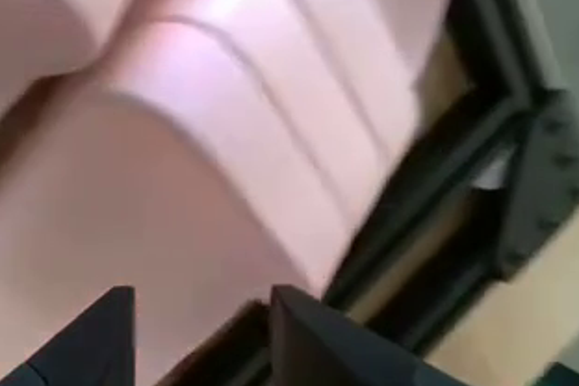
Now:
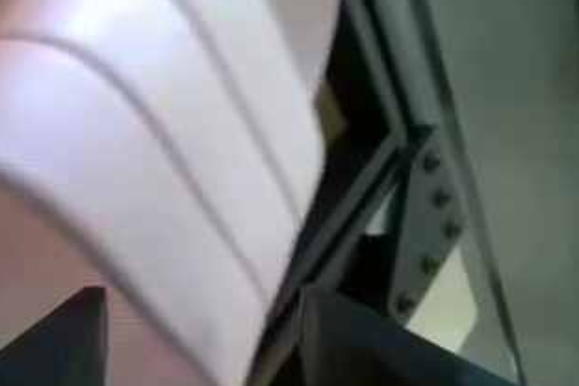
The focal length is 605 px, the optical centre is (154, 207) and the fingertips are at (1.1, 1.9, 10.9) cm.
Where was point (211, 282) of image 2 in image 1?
[302, 202]
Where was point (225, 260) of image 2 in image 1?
[318, 189]
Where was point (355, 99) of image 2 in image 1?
[478, 63]
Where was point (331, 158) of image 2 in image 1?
[449, 116]
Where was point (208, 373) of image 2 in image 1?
[296, 274]
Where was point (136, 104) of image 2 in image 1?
[251, 69]
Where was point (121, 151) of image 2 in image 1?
[238, 102]
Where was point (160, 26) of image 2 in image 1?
[272, 14]
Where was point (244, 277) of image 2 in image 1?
[332, 203]
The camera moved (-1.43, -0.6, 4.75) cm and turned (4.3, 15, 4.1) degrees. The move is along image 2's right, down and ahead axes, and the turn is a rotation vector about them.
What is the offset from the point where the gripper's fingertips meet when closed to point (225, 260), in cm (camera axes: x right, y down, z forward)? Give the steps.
Same point in image 1: (318, 189)
Lens distortion: small
Without the rotation = (318, 189) rotated by (-4.3, -15, -4.1) degrees = (156, 229)
Shift in x = 156 − 225 = -69 px
Pixels from centre = 156 − 154 = 2 px
Depth = (focal length × move right − pixels from centre × move ahead) ÷ shift = (605 × (-1.43) − 2 × 4.75) ÷ (-69) = (-865.15 − 9.5) ÷ (-69) = -874.65 ÷ (-69) = 12.7 cm
Right of the camera = (x − centre x) × depth ÷ focal length = (225 − 154) × 12.7 ÷ 605 = 1.5 cm
Down from the camera = (y − centre y) × depth ÷ focal length = (260 − 207) × 12.7 ÷ 605 = 1.1 cm
From the fingertips = (right, down, depth) − fingertips = (1.5, 1.1, 12.7) − (1.1, 1.9, 10.9) = (0.4, -0.8, 1.8) cm
Between the fingers? no
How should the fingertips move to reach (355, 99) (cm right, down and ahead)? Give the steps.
Same point in image 1: (478, 63)
Lens distortion: small
Without the rotation = (478, 63) rotated by (-4.3, -15, -4.1) degrees = (284, 106)
Shift in x = 284 − 355 = -71 px
Pixels from centre = 284 − 154 = 130 px
Depth = (focal length × move right − pixels from centre × move ahead) ÷ shift = (605 × (-1.43) − 130 × 4.75) ÷ (-71) = (-865.15 − 617.5) ÷ (-71) = -1482.65 ÷ (-71) = 20.9 cm
Right of the camera = (x − centre x) × depth ÷ focal length = (355 − 154) × 20.9 ÷ 605 = 6.9 cm
Down from the camera = (y − centre y) × depth ÷ focal length = (99 − 207) × 20.9 ÷ 605 = -3.7 cm
From the fingertips = (right, down, depth) − fingertips = (6.9, -3.7, 20.9) − (1.1, 1.9, 10.9) = (5.8, -5.6, 10.0) cm
Between the fingers? no
